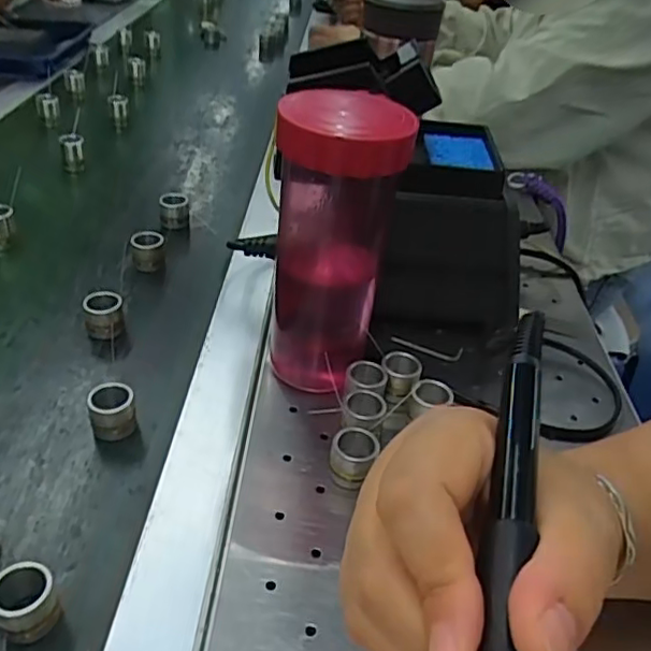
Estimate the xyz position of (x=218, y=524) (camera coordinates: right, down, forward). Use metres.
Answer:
(-0.053, 0.098, 0.325)

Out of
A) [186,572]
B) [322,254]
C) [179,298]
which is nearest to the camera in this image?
[186,572]

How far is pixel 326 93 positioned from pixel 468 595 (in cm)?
27.4

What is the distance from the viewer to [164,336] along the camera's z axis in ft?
1.531

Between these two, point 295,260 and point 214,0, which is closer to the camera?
point 295,260

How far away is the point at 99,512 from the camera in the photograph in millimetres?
332

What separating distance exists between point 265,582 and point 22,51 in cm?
107.9

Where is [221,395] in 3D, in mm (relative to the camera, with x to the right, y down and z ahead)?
(-63, 43, 403)

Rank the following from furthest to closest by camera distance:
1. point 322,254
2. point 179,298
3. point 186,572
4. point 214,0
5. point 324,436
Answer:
point 214,0 → point 179,298 → point 322,254 → point 324,436 → point 186,572

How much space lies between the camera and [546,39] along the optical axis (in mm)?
861

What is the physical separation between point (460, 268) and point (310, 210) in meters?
0.116

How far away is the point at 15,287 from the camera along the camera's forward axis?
49.7cm

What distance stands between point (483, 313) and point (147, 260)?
261 mm

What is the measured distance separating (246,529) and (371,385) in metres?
0.114

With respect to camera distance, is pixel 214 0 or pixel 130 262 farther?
pixel 214 0

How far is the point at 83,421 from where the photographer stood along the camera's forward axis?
380 millimetres

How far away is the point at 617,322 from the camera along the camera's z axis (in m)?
1.028

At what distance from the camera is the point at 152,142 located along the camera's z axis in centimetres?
82.8

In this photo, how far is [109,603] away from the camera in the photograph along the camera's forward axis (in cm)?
29.2

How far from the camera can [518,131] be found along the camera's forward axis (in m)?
0.811

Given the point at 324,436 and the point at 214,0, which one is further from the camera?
the point at 214,0

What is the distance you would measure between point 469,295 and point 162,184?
1.193ft

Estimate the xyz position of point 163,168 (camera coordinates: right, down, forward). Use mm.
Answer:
(-176, -171, 721)
